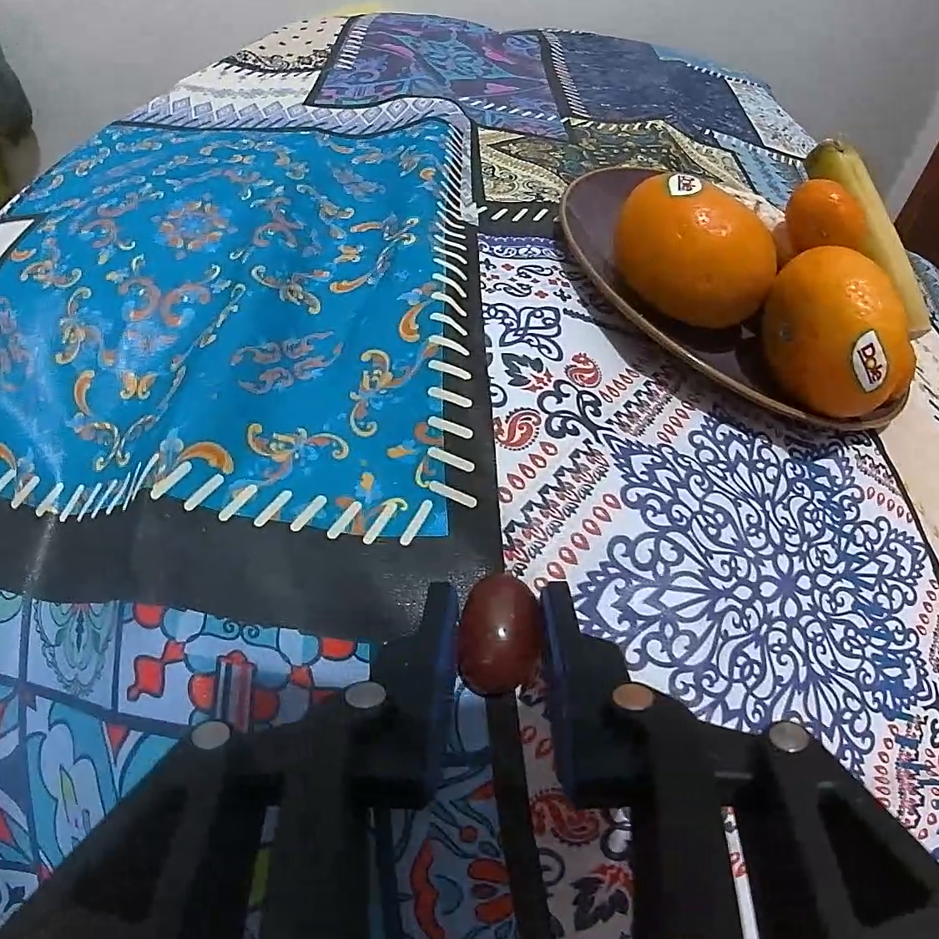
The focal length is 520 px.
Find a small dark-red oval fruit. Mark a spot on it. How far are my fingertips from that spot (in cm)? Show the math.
Where the fingertips would meet: at (501, 602), depth ≈ 13.1 cm
Small dark-red oval fruit: at (497, 635), depth ≈ 11.0 cm
Forward = object depth - fingertip depth = 11.0 - 13.1 = -2.1 cm
Right of the fingertips ≈ -0.1 cm
Down from the fingertips ≈ 0.2 cm
Total distance = sqrt(forward^2 + right^2 + down^2) = sqrt((-2.1)^2 + (-0.1)^2 + 0.2^2) = 2.1 cm
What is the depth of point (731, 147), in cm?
36.5
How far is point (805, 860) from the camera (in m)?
0.040
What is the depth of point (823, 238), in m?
0.153
